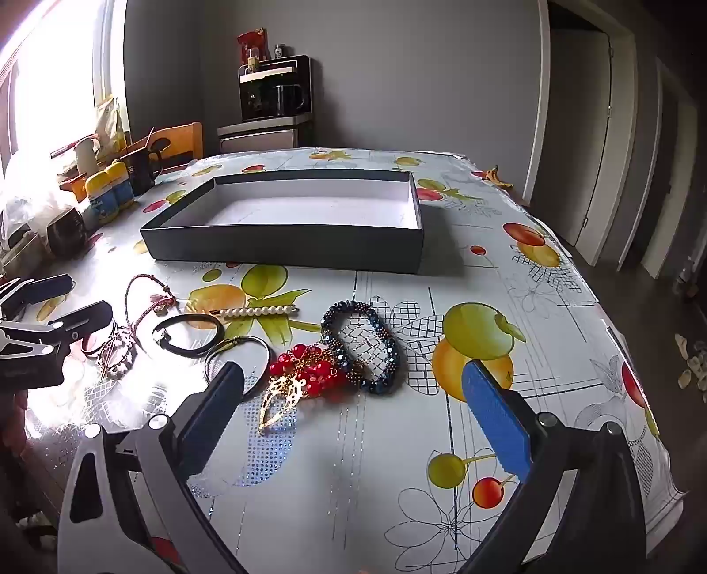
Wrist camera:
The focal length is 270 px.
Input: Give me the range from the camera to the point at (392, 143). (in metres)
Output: About 1.315 m.
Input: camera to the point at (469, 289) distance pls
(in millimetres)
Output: About 209 mm.
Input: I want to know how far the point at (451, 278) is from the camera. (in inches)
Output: About 8.7 in.
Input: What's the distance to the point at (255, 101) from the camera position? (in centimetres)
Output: About 116.4 cm.
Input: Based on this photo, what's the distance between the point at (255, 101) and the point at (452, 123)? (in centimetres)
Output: About 108.2 cm.
